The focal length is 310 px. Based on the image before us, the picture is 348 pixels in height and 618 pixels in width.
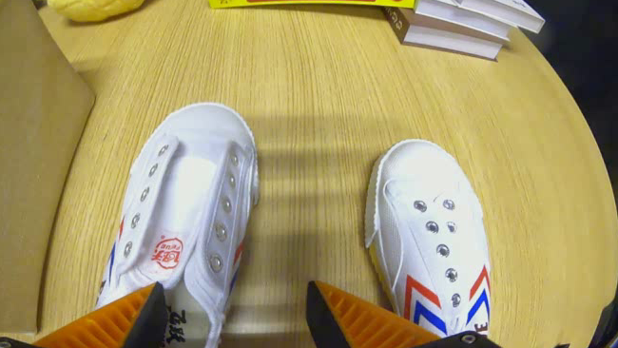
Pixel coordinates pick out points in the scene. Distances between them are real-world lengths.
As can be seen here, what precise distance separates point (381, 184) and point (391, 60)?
0.194 meters

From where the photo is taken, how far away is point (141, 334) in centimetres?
8.8

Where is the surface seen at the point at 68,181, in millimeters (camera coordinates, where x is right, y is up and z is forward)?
(-195, -9, 201)

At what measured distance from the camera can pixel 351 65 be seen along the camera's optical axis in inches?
11.86

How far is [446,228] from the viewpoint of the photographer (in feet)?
0.558

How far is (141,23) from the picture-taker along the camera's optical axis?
1.024 feet

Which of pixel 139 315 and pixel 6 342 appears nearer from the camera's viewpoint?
pixel 6 342

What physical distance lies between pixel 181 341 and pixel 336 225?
0.444 feet

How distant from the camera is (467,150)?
0.266 metres

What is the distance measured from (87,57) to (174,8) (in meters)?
0.143

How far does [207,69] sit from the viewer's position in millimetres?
277

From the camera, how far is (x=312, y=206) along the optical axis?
0.222m

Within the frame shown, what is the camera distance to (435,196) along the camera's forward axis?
0.186m

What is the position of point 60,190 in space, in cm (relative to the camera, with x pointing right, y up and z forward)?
(-19.2, -1.7, 18.8)

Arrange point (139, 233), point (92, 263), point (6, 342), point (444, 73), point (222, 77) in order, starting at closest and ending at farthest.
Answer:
point (6, 342) → point (139, 233) → point (92, 263) → point (222, 77) → point (444, 73)

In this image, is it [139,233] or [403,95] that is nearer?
[139,233]

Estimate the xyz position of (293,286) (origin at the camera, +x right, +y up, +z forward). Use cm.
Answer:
(-0.7, -8.5, 19.3)

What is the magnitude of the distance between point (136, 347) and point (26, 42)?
0.224m

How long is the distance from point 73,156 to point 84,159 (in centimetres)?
1.2

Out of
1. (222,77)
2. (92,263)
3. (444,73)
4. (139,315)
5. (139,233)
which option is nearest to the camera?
(139,315)

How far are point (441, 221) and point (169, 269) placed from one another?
152mm

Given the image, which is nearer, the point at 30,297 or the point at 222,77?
the point at 30,297

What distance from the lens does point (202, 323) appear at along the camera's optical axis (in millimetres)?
122
